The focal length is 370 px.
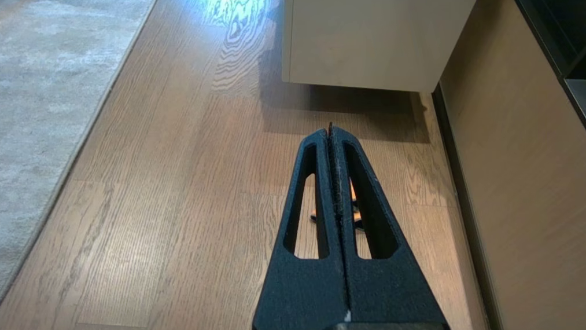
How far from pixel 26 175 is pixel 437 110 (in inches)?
40.98

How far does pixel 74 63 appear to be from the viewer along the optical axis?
106.5 cm

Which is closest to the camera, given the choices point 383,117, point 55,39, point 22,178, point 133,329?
point 133,329

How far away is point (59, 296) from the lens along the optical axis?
2.308ft

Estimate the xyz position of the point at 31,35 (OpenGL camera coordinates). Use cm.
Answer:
(-81.1, 40.3, -112.9)

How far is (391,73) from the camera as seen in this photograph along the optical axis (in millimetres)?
879

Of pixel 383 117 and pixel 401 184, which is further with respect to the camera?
pixel 383 117

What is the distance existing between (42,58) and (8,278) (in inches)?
26.27

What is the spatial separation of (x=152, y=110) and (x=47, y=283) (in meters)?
0.470

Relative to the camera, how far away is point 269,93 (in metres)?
1.044

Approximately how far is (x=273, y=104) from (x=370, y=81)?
275 mm

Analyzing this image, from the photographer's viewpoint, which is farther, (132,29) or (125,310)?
(132,29)

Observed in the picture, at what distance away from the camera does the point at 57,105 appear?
0.967 metres

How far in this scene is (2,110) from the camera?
0.947m

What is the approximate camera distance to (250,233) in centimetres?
79.3

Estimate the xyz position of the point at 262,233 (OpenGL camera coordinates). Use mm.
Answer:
(-67, -144, -794)

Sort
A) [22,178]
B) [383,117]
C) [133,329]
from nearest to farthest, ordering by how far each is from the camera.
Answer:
[133,329] < [22,178] < [383,117]

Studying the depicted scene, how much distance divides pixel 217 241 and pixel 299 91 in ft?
1.627

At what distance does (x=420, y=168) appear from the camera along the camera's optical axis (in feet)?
3.024

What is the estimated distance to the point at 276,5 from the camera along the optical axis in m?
1.305

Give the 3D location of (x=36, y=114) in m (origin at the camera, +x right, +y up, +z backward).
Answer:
(-0.664, 0.131, -0.948)

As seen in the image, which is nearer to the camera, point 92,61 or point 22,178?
point 22,178

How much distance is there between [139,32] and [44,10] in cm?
34.7
